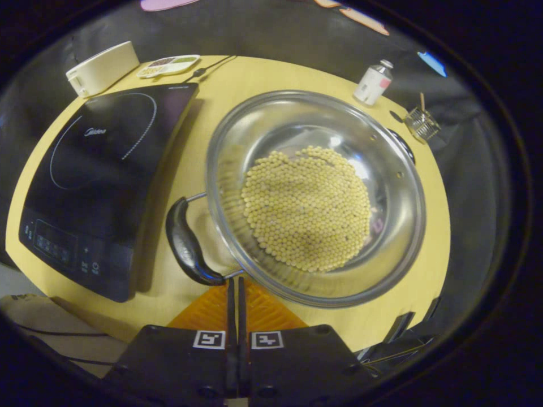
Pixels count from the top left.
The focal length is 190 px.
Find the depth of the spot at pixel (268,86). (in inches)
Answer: 12.8 in
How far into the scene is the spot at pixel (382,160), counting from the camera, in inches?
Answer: 9.2 in
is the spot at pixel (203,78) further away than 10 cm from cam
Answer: yep
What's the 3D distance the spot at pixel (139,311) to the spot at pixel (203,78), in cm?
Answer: 51.7 cm
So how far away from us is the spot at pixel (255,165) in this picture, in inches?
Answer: 8.6 in
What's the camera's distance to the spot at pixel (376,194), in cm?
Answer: 24.3 cm
